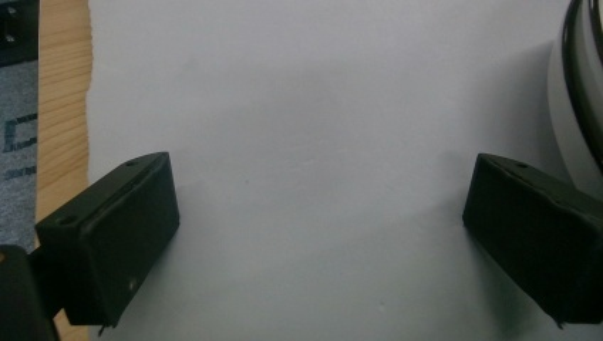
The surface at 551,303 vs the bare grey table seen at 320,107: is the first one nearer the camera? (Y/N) Y
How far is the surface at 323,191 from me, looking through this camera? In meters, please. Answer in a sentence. Along the camera's viewing axis, the surface at 323,191 is 0.11 meters out.
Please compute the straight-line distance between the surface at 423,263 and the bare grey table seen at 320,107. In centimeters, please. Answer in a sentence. The distance of the surface at 423,263 from the bare grey table seen at 320,107 is about 7 centimeters.
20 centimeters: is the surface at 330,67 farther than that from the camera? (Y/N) N
